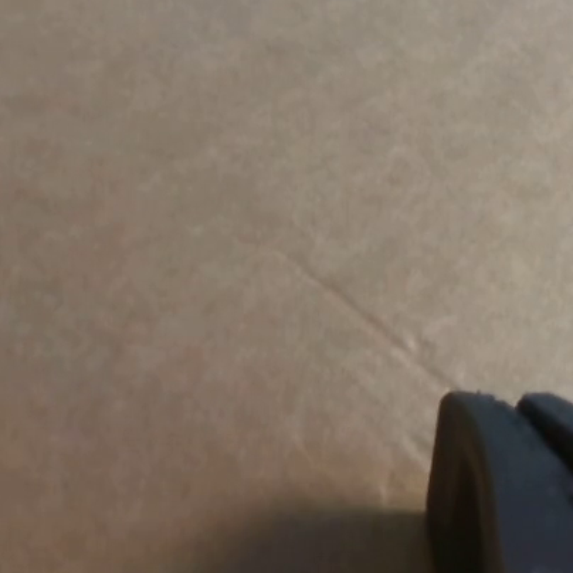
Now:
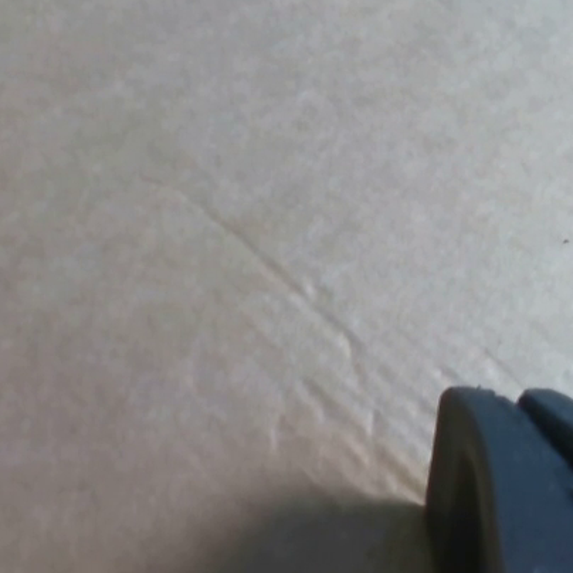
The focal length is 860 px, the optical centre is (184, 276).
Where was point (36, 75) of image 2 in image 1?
[136, 146]
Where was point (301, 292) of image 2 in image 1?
[403, 347]
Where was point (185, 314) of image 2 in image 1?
[289, 371]
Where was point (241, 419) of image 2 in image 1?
[351, 475]
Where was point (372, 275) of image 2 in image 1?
[474, 328]
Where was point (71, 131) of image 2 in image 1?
[171, 197]
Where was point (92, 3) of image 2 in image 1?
[186, 74]
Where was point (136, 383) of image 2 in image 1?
[246, 441]
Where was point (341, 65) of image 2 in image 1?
[430, 120]
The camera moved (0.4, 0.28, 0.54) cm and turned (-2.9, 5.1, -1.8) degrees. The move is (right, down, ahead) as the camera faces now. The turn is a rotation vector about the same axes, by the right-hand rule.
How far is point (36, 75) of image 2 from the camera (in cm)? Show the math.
Match in image 1: (136, 146)
Lens distortion: small
With the camera's turn undone = (136, 146) rotated by (2.9, -5.1, 1.8) degrees = (63, 97)
Disparity in x = 63 - 36 = 27 px
Pixels from centre = 63 - 184 = -121 px
Depth = (focal length * move right - pixels from centre * move ahead) / disparity = (860 * 0.4 - (-121) * 0.54) / 27 = (344 - (-65.34)) / 27 = 409.34 / 27 = 15.2 cm
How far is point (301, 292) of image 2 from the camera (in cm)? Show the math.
Match in image 1: (403, 347)
Lens distortion: small
With the camera's turn undone = (403, 347) rotated by (2.9, -5.1, 1.8) degrees = (321, 308)
Disparity in x = 321 - 301 = 20 px
Pixels from centre = 321 - 184 = 137 px
Depth = (focal length * move right - pixels from centre * move ahead) / disparity = (860 * 0.4 - 137 * 0.54) / 20 = (344 - 73.98) / 20 = 270.02 / 20 = 13.5 cm
